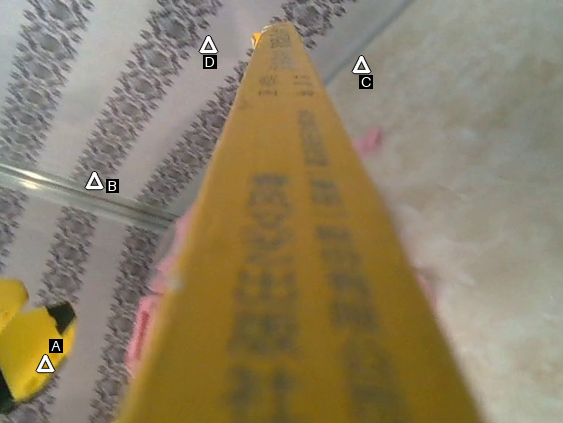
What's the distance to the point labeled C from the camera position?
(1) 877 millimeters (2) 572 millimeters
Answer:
2
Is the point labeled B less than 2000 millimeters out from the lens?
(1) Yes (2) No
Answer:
1
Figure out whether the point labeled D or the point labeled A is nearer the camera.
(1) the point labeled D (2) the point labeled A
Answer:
2
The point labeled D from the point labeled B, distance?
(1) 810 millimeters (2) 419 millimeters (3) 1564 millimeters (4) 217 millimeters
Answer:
2
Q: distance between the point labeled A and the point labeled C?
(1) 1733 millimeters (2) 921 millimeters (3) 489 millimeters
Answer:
3
